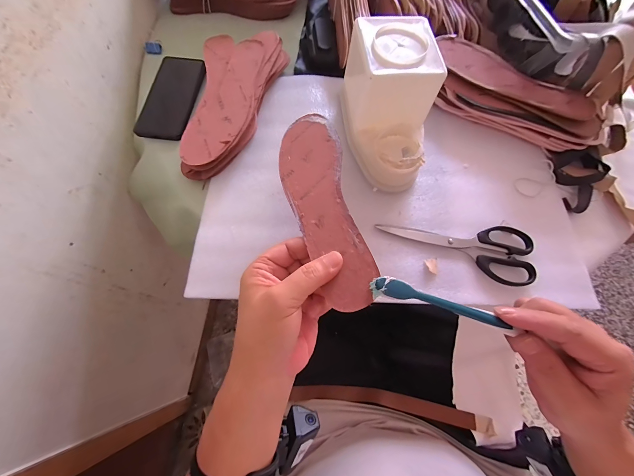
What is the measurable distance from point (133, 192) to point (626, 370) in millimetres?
669

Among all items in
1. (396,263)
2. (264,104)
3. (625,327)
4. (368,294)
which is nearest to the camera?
(368,294)

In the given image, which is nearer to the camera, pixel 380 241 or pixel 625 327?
pixel 380 241

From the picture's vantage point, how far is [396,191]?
0.366 metres

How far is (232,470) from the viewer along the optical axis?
22.6 cm

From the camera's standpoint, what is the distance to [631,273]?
109.4 cm

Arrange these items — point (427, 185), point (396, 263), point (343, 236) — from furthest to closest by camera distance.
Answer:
point (427, 185) → point (396, 263) → point (343, 236)

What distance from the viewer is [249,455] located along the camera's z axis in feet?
0.753

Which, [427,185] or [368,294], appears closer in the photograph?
[368,294]

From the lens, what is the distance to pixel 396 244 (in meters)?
0.349

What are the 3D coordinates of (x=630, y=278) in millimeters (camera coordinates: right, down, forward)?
(1274, 166, 1086)

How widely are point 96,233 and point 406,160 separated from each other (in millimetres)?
492

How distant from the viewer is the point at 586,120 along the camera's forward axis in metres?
0.382

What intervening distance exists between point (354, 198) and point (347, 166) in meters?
0.051

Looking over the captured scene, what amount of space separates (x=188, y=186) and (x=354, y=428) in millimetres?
409

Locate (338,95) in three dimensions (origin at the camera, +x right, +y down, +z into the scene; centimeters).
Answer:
(3.5, -23.2, 43.6)

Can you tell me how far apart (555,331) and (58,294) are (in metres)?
0.576

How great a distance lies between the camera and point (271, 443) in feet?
0.801

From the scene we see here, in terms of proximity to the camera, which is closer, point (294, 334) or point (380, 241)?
point (294, 334)

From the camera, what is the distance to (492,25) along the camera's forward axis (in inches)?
19.05

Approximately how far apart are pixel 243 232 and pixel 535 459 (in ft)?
1.385

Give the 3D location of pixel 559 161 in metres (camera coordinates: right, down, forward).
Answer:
(0.405, -0.128, 0.446)

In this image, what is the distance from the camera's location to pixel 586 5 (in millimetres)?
402
